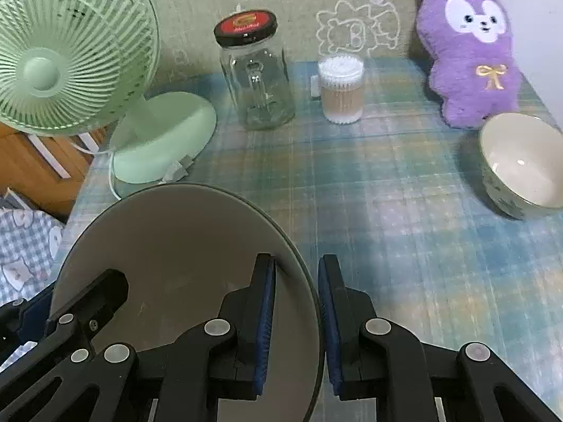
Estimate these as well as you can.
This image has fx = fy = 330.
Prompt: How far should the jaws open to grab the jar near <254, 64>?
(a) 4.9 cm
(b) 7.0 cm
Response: b

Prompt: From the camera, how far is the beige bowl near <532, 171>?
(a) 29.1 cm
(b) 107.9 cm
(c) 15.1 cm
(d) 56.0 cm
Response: a

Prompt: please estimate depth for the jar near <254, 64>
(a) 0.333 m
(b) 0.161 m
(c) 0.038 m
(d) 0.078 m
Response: a

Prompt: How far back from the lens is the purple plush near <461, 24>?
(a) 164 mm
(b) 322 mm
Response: b

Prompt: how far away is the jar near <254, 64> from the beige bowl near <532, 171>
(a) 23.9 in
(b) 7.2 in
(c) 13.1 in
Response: c

